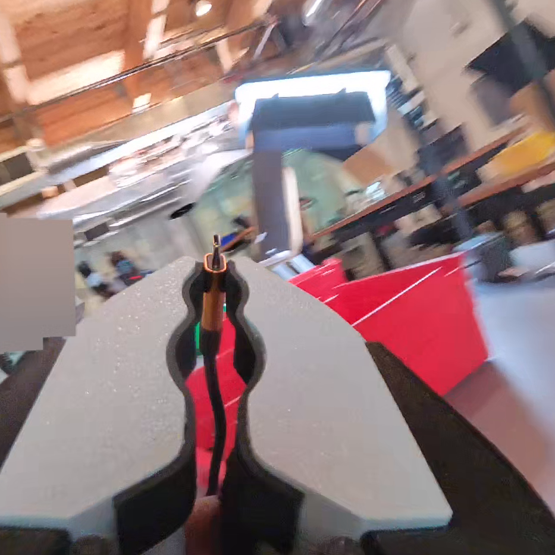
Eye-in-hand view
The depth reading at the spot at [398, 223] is four hundred fifteen centimetres.
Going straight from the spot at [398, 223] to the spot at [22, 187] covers three hundred fifty-six centimetres.
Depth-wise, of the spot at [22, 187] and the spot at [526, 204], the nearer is the spot at [526, 204].
